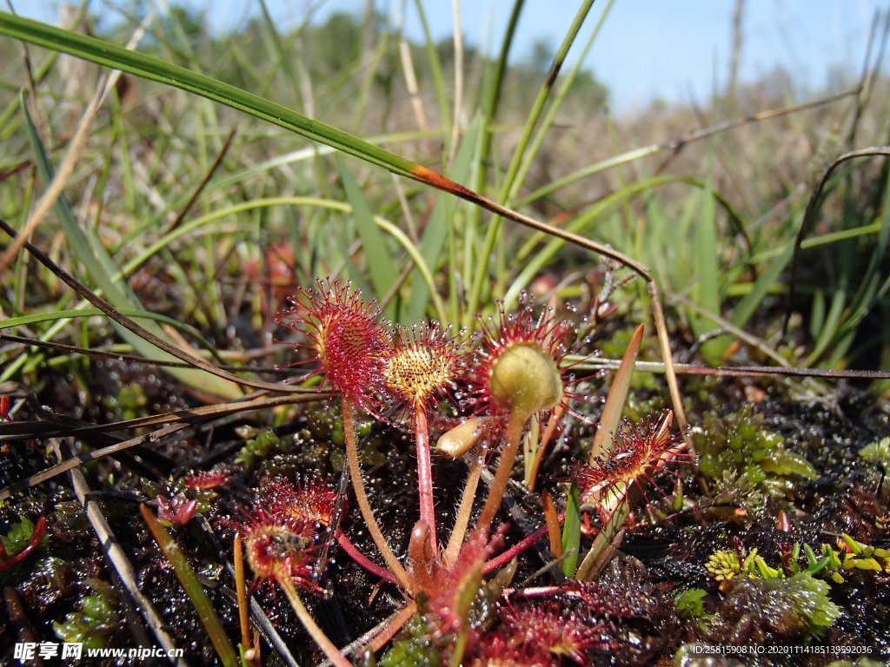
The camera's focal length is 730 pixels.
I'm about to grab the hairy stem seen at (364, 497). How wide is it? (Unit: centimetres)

Around 0.1 cm, I'd say.

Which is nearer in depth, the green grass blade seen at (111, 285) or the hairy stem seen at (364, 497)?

The hairy stem, by the look of it.

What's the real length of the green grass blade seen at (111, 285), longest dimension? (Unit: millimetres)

About 49 mm.

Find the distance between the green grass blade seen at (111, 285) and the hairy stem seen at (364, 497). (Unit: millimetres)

That's roughly 52 mm.

